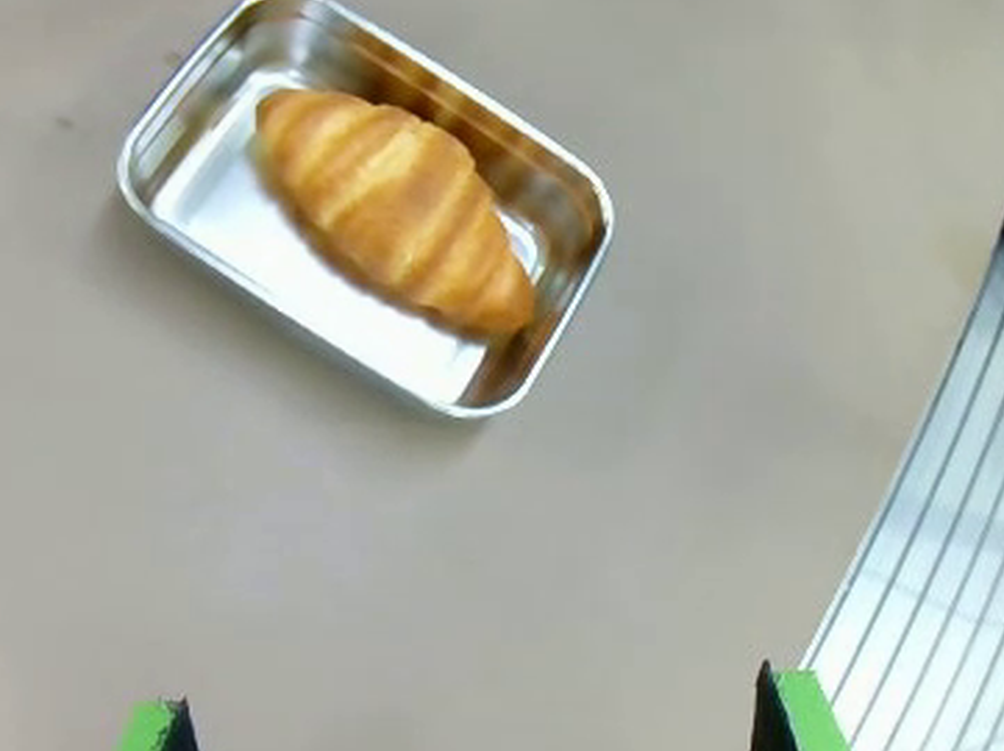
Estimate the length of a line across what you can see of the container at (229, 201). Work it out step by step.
True size ~ 20.3 cm
Edges: (172, 75), (564, 324)
Apparent size = sqrt((564 - 172)**2 + (324 - 75)**2) = 464 px
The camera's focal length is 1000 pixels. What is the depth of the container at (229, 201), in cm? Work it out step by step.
Distance = focal length * true size / apparent size = 1000 * 20.3 / 464 = 43.8 cm
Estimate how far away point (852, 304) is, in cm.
52.1
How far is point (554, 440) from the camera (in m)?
0.455
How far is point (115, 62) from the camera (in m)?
0.421
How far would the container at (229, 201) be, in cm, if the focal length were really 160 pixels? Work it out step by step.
Distance = focal length * true size / apparent size = 160 * 20.3 / 464 = 7.0 cm
